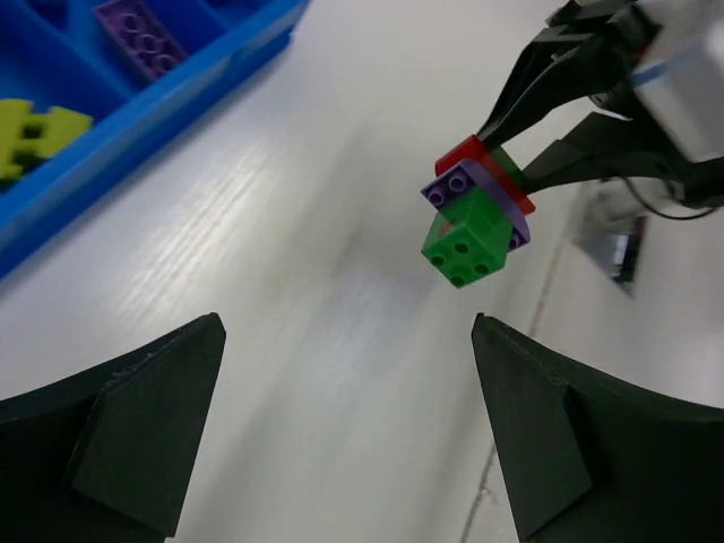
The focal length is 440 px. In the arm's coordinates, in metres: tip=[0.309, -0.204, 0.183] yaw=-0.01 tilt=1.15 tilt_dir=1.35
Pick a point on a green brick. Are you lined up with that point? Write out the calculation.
Green brick: at (468, 236)
Where the gripper would land, going straight down: (247, 353)
Offset right in the picture ≈ 0.080 m
Offset up in the picture ≈ 0.052 m
Picture right, in the arm's axes = (cos(yaw), sin(yaw)) = (cos(-0.01), sin(-0.01)) = (1.000, -0.010)
Picture up, in the arm's axes = (-sin(yaw), cos(yaw)) = (0.010, 1.000)
Move = offset right × picture right + offset up × picture up = 0.080 × (1.000, -0.010) + 0.052 × (0.010, 1.000) = (0.081, 0.051) m
New position = tip + move = (0.309, -0.204) + (0.081, 0.051) = (0.390, -0.153) m
Distance to move = √(0.081² + 0.051²) = 0.096 m
Lined up (within 0.02 m)? 0.096 ≥ 0.02, so no
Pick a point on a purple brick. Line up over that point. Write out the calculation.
Purple brick: at (129, 22)
Where the gripper would land, going straight down: (247, 353)
Offset right in the picture ≈ -0.094 m
Offset up in the picture ≈ 0.210 m
Picture right, in the arm's axes = (cos(yaw), sin(yaw)) = (cos(-0.01), sin(-0.01)) = (1.000, -0.010)
Picture up, in the arm's axes = (-sin(yaw), cos(yaw)) = (0.010, 1.000)
Move = offset right × picture right + offset up × picture up = -0.094 × (1.000, -0.010) + 0.210 × (0.010, 1.000) = (-0.092, 0.211) m
New position = tip + move = (0.309, -0.204) + (-0.092, 0.211) = (0.217, 0.007) m
Distance to move = √((-0.092)² + 0.211²) = 0.230 m
Lined up before moving (within 0.02 m)? 0.230 ≥ 0.02, so no
